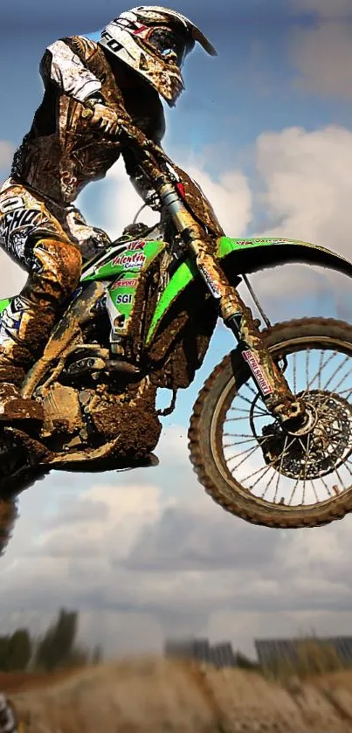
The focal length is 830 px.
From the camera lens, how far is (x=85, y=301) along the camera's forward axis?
7137 mm

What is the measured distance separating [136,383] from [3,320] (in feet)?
4.32

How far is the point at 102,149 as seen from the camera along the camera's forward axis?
24.2 feet

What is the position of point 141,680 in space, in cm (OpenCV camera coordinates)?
(-24, 212, 560)

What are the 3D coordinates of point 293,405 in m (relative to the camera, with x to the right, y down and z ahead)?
(0.87, 0.29, 6.14)

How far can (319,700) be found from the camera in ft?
17.2

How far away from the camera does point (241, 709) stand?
5.33 metres

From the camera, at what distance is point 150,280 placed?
6871 mm

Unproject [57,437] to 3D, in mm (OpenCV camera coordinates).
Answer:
(-989, 589, 6898)

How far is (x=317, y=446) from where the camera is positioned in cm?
613

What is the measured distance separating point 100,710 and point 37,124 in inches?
195

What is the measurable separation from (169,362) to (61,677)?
8.65 feet

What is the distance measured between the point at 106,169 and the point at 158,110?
760 mm

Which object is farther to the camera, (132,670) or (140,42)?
(140,42)

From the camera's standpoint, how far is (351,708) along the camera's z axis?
17.1 ft

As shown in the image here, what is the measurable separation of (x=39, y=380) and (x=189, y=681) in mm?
2773

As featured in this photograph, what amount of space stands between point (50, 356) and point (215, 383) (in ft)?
4.86

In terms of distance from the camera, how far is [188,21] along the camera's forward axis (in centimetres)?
732

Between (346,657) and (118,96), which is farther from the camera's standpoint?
(118,96)

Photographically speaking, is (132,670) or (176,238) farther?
(176,238)

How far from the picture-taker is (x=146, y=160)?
6977mm
